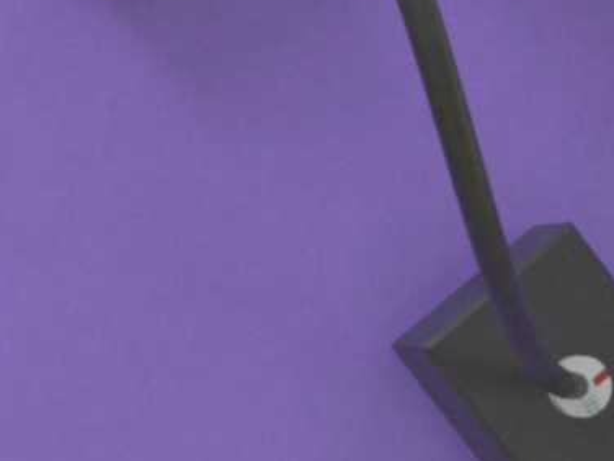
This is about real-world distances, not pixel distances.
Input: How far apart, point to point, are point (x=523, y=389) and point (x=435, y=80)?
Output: 0.212 m
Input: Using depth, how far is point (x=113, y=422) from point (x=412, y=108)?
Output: 0.144 m
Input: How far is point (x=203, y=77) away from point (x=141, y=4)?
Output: 0.031 m
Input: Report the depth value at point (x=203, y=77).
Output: 0.709 m
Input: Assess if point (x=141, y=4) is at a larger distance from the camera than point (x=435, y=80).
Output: yes
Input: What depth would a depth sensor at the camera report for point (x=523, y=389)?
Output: 0.691 m
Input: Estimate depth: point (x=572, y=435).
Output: 0.694 m
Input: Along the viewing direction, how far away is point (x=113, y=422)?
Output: 0.698 m
